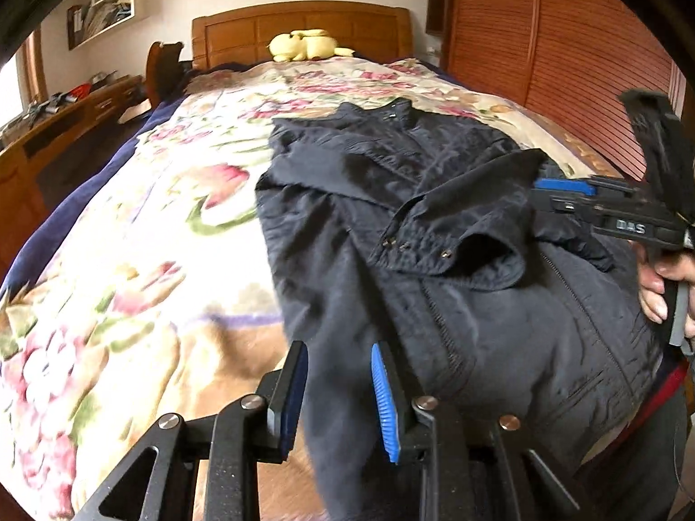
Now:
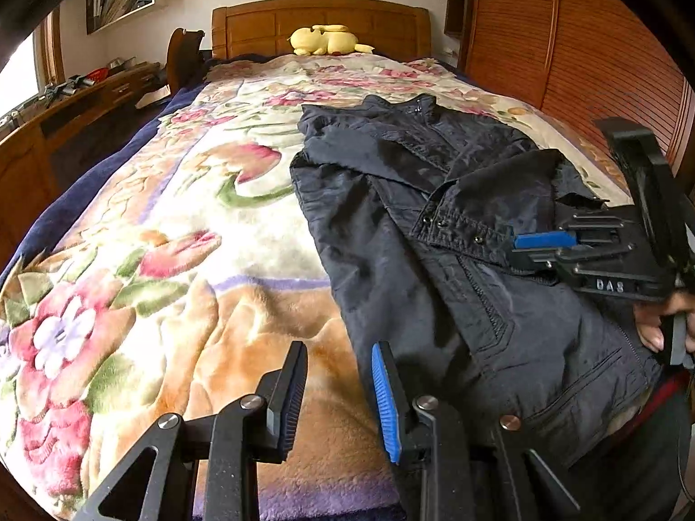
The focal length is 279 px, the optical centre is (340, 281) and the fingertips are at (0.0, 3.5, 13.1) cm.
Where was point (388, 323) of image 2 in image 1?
[332, 368]
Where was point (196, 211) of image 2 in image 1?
[166, 241]
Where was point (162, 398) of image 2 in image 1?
[132, 436]
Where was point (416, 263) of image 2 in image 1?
[372, 295]
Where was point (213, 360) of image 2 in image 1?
[172, 402]
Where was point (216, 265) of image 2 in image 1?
[179, 302]
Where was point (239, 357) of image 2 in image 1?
[194, 401]
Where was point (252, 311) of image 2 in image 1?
[208, 352]
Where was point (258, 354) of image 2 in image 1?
[211, 398]
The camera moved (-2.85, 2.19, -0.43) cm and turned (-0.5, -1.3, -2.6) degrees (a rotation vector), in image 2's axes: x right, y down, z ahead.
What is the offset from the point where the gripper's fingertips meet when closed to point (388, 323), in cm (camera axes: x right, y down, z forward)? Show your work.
Same point in image 1: (332, 368)
Lens distortion: small
With the camera's turn undone = (332, 368) rotated by (0.5, 1.3, 2.6) degrees = (334, 365)
Shift in x = 334 - 388 = -54 px
Pixels from centre = 334 - 340 = -6 px
Depth = (focal length * move right - pixels from centre * move ahead) / shift = (279 * (-2.85) - (-6) * (-0.43)) / (-54) = (-795.15 - 2.58) / (-54) = -797.73 / (-54) = 14.8 cm
Right of the camera = (x - centre x) * depth / focal length = (388 - 340) * 14.8 / 279 = 2.5 cm
Down from the camera = (y - centre y) * depth / focal length = (323 - 281) * 14.8 / 279 = 2.2 cm
Offset = (right, down, depth) - fingertips = (2.5, 2.2, 14.8) - (0.0, 3.5, 13.1) = (2.5, -1.3, 1.7) cm
Between the fingers? no
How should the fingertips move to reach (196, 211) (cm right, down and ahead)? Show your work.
Same point in image 1: (166, 241)
Lens distortion: too large to triangulate
Depth: about 27.1 cm
Right of the camera: about -15.8 cm
Down from the camera: about -7.7 cm
Offset = (right, down, depth) - fingertips = (-15.8, -7.7, 27.1) - (0.0, 3.5, 13.1) = (-15.8, -11.2, 14.0) cm
Between the fingers? no
